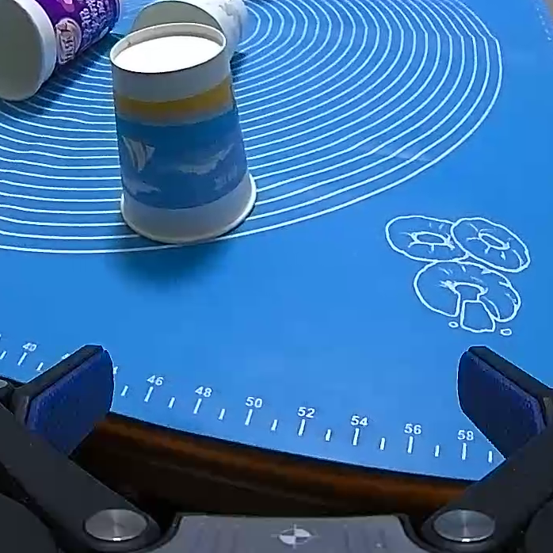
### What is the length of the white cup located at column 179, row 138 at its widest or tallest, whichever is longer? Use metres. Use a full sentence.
In real life, the white cup located at column 179, row 138 is about 0.099 m long.

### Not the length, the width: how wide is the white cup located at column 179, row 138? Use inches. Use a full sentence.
The white cup located at column 179, row 138 is approximately 2.1 in in width.

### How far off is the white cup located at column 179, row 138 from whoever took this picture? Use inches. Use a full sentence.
The camera sees the white cup located at column 179, row 138 at a depth of 9.4 in.

